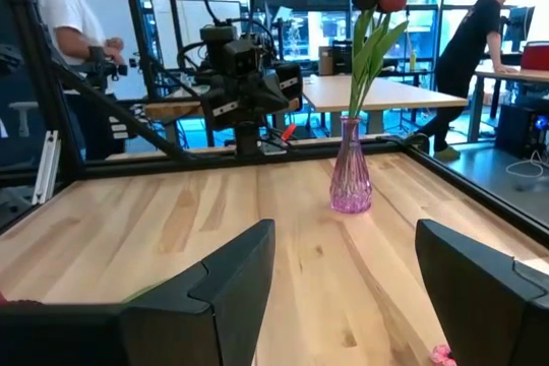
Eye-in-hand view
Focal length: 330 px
how far is the hand from the pink vase located at (x=350, y=189) at the finger tips

15.9 in

